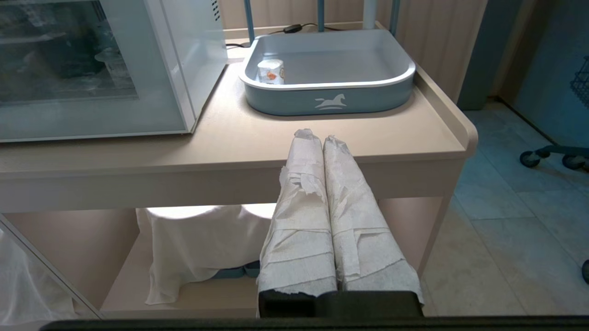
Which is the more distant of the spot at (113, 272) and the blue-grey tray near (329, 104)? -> Looks like the spot at (113, 272).
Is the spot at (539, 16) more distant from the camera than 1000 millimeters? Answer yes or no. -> Yes
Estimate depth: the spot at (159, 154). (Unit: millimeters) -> Roughly 490 millimeters from the viewpoint.
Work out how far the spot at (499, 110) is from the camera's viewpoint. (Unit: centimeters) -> Roughly 202 centimeters.
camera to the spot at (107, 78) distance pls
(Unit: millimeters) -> The camera is 454 millimeters from the spot at (107, 78).
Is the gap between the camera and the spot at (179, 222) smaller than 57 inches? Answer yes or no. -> Yes
